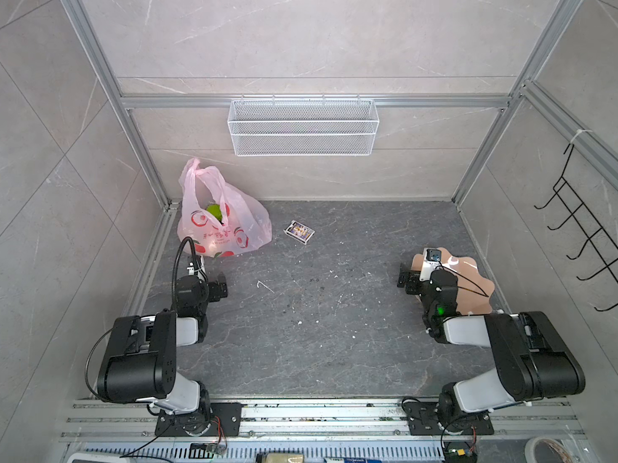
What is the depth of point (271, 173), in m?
1.171
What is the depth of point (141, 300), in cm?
98.1
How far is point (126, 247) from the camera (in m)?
1.017
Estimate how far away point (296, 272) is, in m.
1.022
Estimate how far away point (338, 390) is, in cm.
79.6
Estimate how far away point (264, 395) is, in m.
0.800
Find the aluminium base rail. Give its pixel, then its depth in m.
(234, 425), 0.739 m
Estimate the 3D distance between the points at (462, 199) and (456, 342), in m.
0.763
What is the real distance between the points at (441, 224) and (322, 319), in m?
0.604
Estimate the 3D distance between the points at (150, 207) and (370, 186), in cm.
86.1
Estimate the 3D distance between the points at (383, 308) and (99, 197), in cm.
87.9
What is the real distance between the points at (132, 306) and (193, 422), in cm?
46.4
